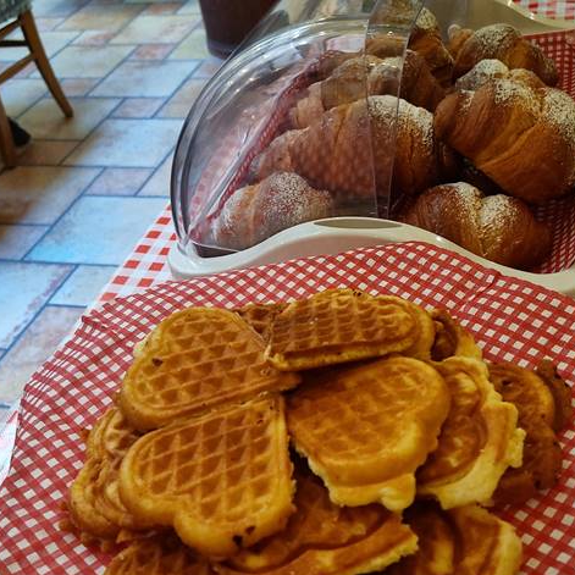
Prompt: Guess how far the baked bun seen at x=481, y=224 is from the lens.
Response: 32.8 in

Prompt: Let me know the length of the croissant seen at x=355, y=147.
Response: 5.5 in

Prompt: What is the distance between the camera and the croissant seen at x=355, y=147?
Response: 33.2 in

